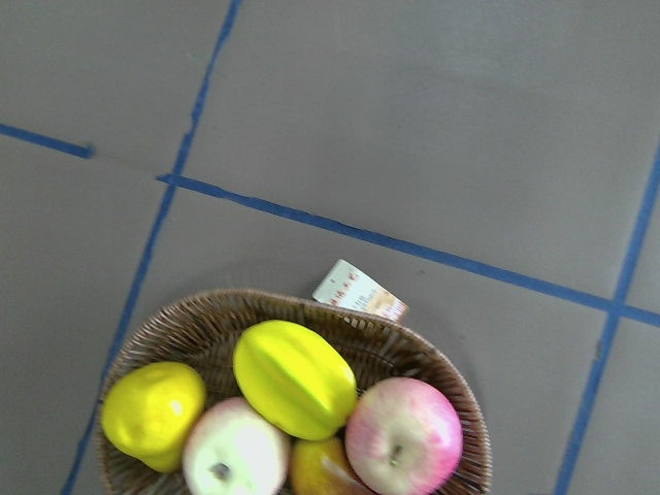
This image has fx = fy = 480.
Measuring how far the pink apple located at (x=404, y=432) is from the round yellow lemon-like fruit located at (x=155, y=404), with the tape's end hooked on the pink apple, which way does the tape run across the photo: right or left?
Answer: Left.
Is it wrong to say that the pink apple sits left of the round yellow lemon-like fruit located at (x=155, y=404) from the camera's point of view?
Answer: Yes.
